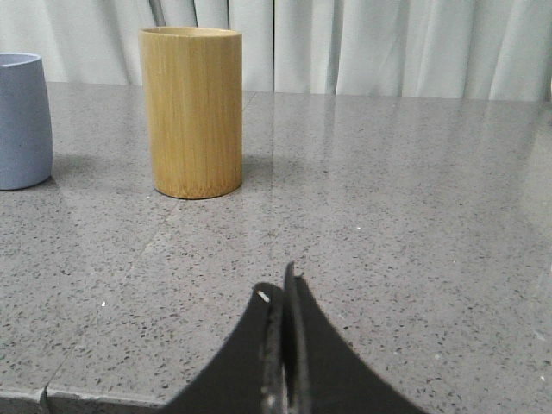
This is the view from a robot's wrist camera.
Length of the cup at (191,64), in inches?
5.9 in
